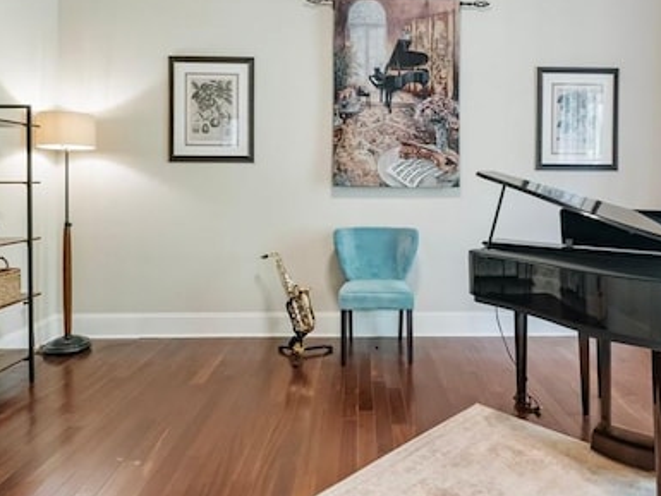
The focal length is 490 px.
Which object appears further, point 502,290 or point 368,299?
point 368,299

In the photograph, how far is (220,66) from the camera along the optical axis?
3.69 metres

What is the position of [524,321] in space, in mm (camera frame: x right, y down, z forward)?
(993, 368, 2446)

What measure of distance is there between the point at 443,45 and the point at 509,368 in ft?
7.77

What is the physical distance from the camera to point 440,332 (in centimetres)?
384

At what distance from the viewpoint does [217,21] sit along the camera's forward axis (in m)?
3.67

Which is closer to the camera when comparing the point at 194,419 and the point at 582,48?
the point at 194,419

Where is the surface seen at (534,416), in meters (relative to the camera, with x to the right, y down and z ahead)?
(1.06, 0.85, 2.52)

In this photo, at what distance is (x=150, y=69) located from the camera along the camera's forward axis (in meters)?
3.76

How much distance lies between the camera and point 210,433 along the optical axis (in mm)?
2516

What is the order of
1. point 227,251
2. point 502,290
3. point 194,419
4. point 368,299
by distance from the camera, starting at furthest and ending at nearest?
point 227,251 > point 368,299 > point 194,419 > point 502,290

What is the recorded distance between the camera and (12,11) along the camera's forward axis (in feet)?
11.0

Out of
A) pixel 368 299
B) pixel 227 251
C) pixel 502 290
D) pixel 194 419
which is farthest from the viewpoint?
pixel 227 251

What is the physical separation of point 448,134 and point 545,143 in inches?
30.2

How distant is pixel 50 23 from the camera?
370cm

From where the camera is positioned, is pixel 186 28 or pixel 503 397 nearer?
pixel 503 397

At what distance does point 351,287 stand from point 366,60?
5.60 feet

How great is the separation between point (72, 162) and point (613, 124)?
165 inches

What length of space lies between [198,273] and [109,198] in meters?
0.89

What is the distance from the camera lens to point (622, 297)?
160 cm

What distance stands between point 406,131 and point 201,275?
193cm

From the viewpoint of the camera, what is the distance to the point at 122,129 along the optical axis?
382 cm

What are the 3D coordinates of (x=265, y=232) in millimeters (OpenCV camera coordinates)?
(-487, -138, 3857)
